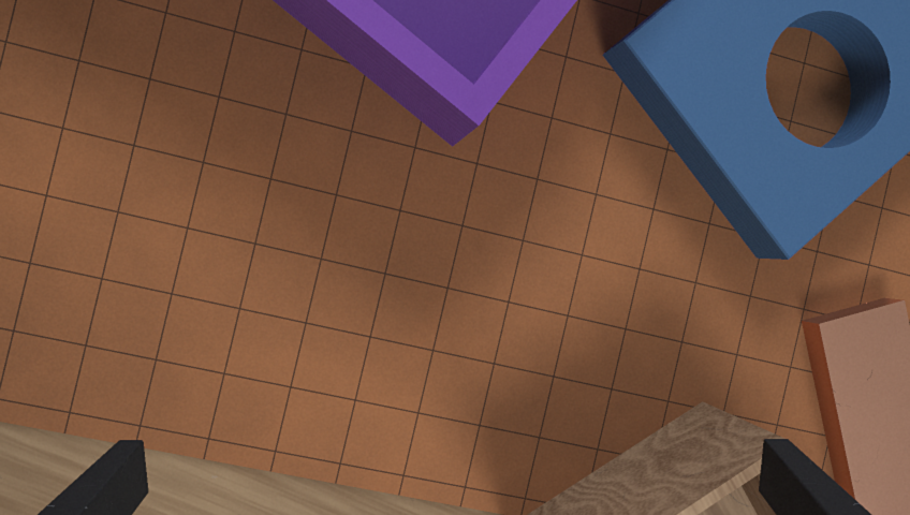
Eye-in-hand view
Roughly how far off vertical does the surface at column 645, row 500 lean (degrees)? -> 0
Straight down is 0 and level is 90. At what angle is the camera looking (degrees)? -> 9
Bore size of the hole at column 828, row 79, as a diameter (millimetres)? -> 37
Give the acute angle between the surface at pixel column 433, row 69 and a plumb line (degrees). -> 90
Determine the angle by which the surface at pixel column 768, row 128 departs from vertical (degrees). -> 90
